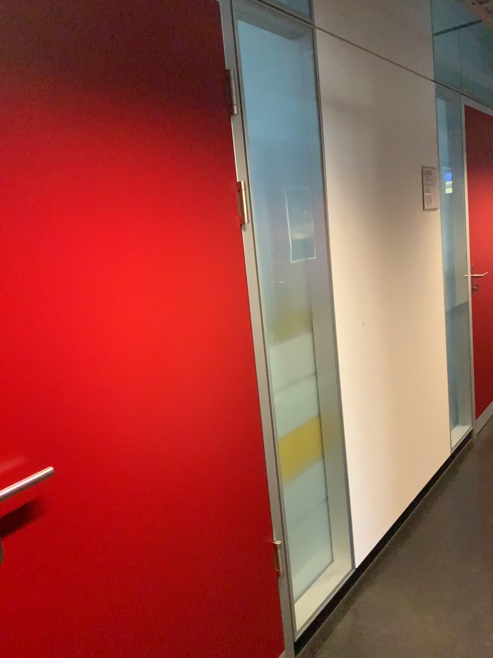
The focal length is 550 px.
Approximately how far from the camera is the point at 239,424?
163 cm

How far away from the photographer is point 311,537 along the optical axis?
6.93ft

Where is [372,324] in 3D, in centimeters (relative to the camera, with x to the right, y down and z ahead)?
(54, 1, 234)

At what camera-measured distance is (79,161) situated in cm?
116

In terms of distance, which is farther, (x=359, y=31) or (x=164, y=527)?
(x=359, y=31)

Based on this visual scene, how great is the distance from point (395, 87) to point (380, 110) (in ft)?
0.74

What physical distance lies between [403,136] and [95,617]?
7.65ft

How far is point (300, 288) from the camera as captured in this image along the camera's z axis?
2.05 m

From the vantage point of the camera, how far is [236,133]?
62.4 inches

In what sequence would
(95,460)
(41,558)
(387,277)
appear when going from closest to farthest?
(41,558)
(95,460)
(387,277)

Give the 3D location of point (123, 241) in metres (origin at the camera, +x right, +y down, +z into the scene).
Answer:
(-0.28, -0.18, 1.26)

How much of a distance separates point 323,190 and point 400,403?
1147 millimetres

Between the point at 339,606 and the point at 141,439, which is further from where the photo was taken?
the point at 339,606

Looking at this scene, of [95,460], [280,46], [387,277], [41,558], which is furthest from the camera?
[387,277]

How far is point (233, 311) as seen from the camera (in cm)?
161

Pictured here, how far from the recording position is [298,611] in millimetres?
1980

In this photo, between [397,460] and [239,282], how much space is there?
1.45 m

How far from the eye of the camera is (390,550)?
96.5 inches

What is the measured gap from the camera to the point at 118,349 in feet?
4.12

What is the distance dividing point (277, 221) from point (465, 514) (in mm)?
1751

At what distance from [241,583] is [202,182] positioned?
1.18m

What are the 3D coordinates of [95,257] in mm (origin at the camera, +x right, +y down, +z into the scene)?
(-330, -142, 1199)
